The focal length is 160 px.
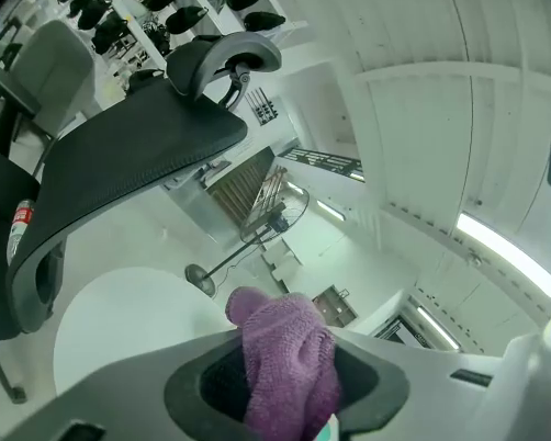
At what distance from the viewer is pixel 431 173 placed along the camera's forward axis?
1.496 m

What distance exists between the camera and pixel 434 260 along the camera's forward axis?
2011mm

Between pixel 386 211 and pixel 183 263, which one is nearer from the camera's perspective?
pixel 183 263

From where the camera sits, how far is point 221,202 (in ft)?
12.310

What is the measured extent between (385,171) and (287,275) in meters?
2.891

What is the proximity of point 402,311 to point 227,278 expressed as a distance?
15.001ft

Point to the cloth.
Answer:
[282, 373]

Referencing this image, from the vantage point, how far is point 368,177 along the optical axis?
90.54 inches

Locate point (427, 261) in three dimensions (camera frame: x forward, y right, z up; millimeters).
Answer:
(2172, 2625, -630)

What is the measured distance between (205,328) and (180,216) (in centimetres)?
160.3

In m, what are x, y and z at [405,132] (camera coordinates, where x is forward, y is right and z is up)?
(1.549, 1.483, 1.088)

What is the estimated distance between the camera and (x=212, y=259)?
1.989m

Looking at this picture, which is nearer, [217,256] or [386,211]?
[217,256]

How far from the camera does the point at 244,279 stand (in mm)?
2278

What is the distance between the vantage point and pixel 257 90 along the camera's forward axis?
5934mm

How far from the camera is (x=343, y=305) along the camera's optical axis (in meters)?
2.748

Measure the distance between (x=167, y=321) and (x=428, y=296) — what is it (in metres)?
4.277

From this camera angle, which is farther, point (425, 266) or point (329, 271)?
point (329, 271)
